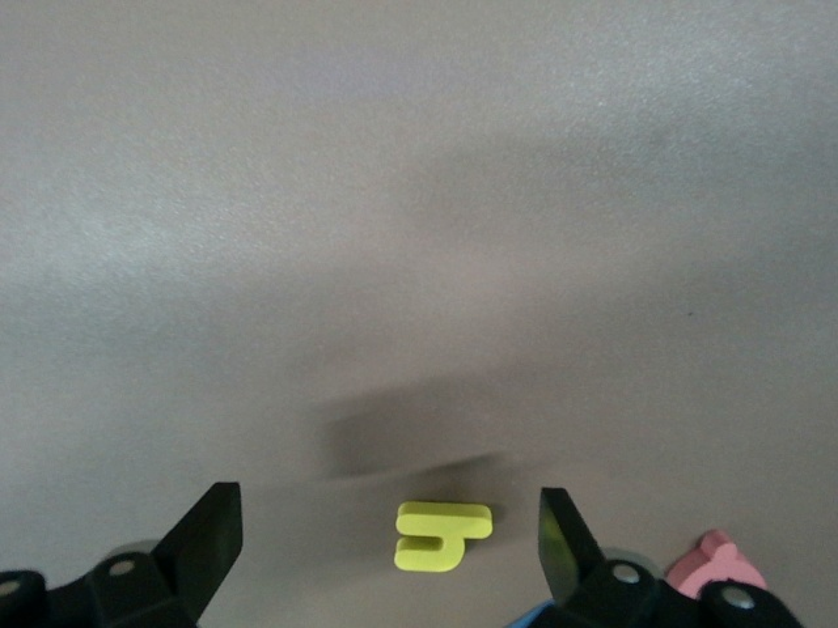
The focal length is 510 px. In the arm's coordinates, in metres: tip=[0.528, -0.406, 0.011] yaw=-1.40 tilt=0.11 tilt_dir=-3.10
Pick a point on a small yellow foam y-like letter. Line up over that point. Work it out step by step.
Small yellow foam y-like letter: pixel (435, 529)
Going straight down, the gripper lands at: (394, 483)
Gap right in the image ≈ 0.015 m
Gap up in the image ≈ -0.015 m
Image right, in the arm's axes = (cos(yaw), sin(yaw)) = (cos(-1.40), sin(-1.40)) = (0.170, -0.985)
Image up, in the arm's axes = (-sin(yaw), cos(yaw)) = (0.985, 0.170)
Move = gap right * image right + gap up * image up = 0.015 * (0.170, -0.985) + (-0.015) * (0.985, 0.170) = (-0.012, -0.017) m
Goal = tip + move = (0.528, -0.406) + (-0.012, -0.017) = (0.516, -0.423) m
Distance to move = sqrt((-0.012)^2 + (-0.017)^2) = 0.021 m
Lined up before moving (within 0.02 m)? 0.021 >= 0.02, so no
